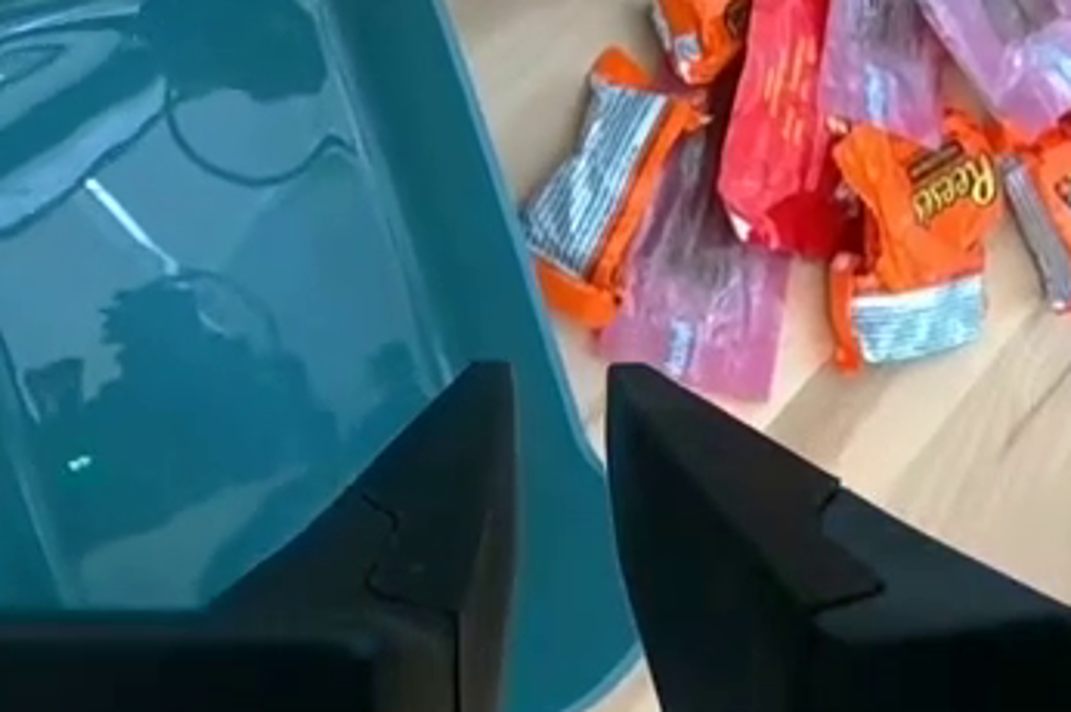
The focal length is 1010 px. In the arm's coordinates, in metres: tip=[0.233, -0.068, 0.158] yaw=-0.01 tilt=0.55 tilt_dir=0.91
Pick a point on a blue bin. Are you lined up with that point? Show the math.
Blue bin: at (88, 75)
Going straight down, the gripper lands at: (285, 356)
Offset right in the image ≈ -0.051 m
Offset up in the image ≈ 0.072 m
Image right, in the arm's axes = (cos(yaw), sin(yaw)) = (cos(-0.01), sin(-0.01)) = (1.000, -0.010)
Image up, in the arm's axes = (-sin(yaw), cos(yaw)) = (0.010, 1.000)
Move = offset right × image right + offset up × image up = -0.051 × (1.000, -0.010) + 0.072 × (0.010, 1.000) = (-0.050, 0.073) m
New position = tip + move = (0.233, -0.068) + (-0.050, 0.073) = (0.183, 0.005) m
Length of the move = √((-0.050)² + 0.073²) = 0.088 m
Lined up (within 0.02 m)? 0.088 ≥ 0.02, so no
